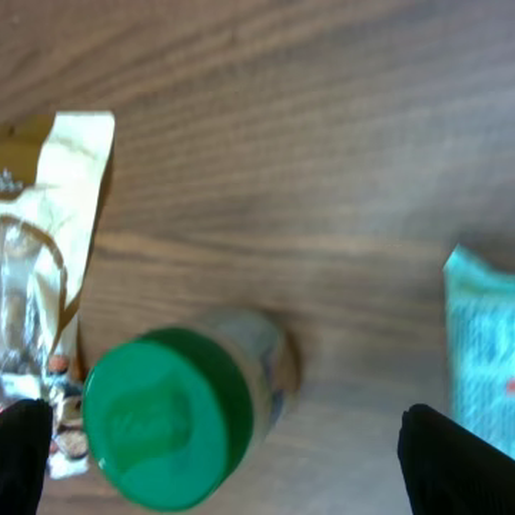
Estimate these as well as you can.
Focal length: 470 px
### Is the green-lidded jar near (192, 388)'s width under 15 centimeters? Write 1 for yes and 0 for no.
1

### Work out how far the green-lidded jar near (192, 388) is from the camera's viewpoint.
16.1 centimeters.

